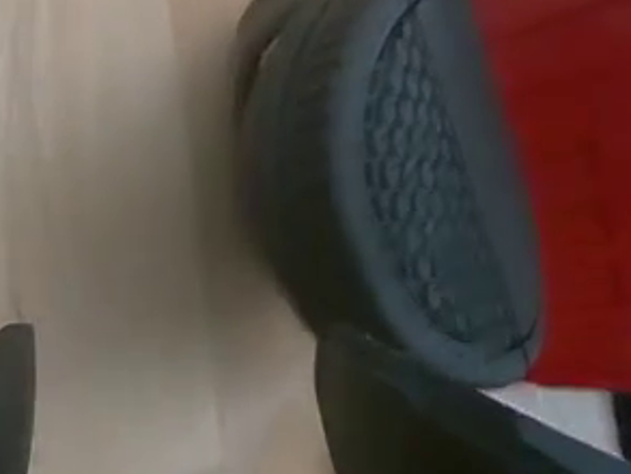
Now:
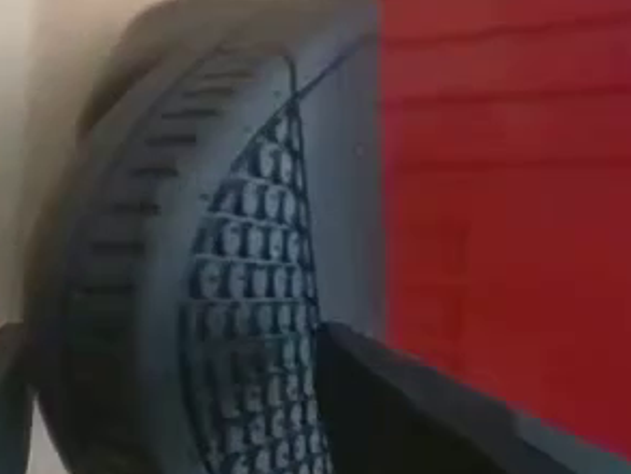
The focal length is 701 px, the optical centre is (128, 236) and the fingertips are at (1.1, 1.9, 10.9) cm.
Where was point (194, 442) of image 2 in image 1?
[394, 264]
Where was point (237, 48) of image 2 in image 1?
out of view
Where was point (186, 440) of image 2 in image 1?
[387, 261]
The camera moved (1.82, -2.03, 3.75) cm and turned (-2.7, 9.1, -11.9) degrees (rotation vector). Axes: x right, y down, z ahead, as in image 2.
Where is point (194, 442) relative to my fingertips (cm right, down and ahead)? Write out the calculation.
In image 1: (394, 264)
Lens distortion: small
Corrected for the turn = (394, 264) rotated by (2.7, -9.1, 11.9) degrees = (266, 271)
Shift in y = 271 - 442 = -171 px
Pixels from centre = 271 - 236 = 35 px
Depth = (focal length · move down - pixels from centre · move ahead) / shift = (701 · (-2.03) - 35 · 3.75) / (-171) = (-1423.03 - 131.25) / (-171) = -1554.28 / (-171) = 9.1 cm
Right of the camera = (x - centre x) · depth / focal length = (194 - 128) · 9.1 / 701 = 0.9 cm
Down from the camera = (y - centre y) · depth / focal length = (442 - 236) · 9.1 / 701 = 2.7 cm
From the fingertips = (right, down, depth) - fingertips = (0.9, 2.7, 9.1) - (1.1, 1.9, 10.9) = (-0.2, 0.8, -1.8) cm
Would closing now pinch that exact spot? yes
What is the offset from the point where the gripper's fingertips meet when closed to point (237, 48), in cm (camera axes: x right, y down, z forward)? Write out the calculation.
In image 1: out of view, so can't triangulate
Depth by eye ≈ 10.8 cm
Right of the camera = (x - centre x) · depth / focal length = (237 - 128) · 10.8 / 701 = 1.7 cm
Down from the camera = (y - centre y) · depth / focal length = (48 - 236) · 10.8 / 701 = -2.9 cm
From the fingertips = (right, down, depth) - fingertips = (1.7, -2.9, 10.8) - (1.1, 1.9, 10.9) = (0.6, -4.8, -0.1) cm
Would closing now pinch that exact spot? no
